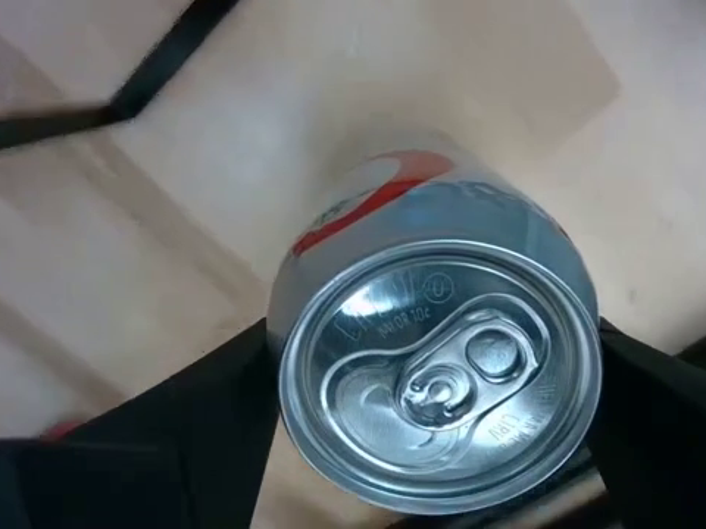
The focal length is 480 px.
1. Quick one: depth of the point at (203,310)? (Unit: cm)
I'd estimate 22.6 cm.
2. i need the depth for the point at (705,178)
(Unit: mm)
180 mm from the camera.
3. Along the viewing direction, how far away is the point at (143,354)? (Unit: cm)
It's about 23.9 cm away.
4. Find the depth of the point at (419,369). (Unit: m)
It's 0.081 m away.
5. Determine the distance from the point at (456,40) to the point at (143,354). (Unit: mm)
Around 200 mm.
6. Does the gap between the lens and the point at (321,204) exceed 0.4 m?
nope
